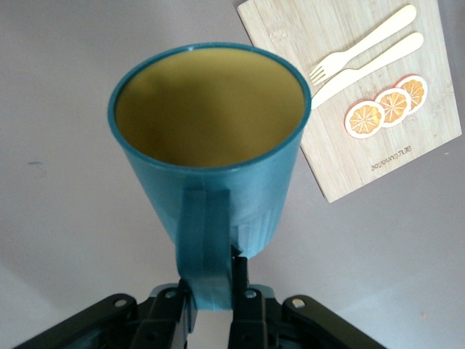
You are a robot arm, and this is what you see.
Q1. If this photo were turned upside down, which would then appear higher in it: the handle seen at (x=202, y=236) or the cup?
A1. the handle

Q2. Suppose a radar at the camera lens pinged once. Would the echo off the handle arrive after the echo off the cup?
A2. no

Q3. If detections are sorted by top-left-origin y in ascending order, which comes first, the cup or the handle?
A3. the cup

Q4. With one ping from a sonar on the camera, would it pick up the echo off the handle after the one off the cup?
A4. no

